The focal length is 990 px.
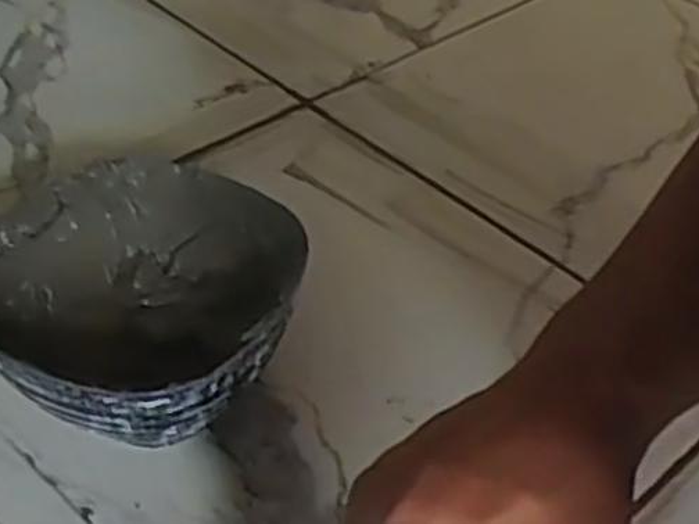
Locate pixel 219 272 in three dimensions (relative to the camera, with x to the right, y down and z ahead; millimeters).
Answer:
(-79, 6, 605)

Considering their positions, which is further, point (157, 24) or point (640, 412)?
point (157, 24)

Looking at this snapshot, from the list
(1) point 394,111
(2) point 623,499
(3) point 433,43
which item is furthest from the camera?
(3) point 433,43

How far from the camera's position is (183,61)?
0.887 metres

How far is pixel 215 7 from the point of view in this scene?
37.67 inches

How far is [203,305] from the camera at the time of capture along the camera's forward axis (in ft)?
1.888

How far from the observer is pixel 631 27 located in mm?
910

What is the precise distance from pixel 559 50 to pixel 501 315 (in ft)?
1.123

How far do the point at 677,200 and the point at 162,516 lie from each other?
0.988ft

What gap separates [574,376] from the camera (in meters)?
0.337

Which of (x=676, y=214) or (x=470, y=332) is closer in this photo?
(x=676, y=214)

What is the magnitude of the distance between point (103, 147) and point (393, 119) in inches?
9.01

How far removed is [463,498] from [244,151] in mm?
488

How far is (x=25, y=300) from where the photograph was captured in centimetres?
56.3

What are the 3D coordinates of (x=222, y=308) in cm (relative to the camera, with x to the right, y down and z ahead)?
(-7.3, 2.7, 57.3)

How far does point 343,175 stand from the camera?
0.737 meters

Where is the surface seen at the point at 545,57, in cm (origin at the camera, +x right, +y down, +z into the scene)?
(17.4, -18.1, 87.7)

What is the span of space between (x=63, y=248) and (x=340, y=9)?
18.05 inches

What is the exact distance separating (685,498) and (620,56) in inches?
18.56

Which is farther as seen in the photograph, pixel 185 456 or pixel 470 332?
pixel 470 332

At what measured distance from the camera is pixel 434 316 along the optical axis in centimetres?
69.3

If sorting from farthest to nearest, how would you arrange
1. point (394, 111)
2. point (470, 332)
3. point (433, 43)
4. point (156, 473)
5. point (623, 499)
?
point (433, 43), point (394, 111), point (470, 332), point (156, 473), point (623, 499)

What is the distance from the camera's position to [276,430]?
0.552 m
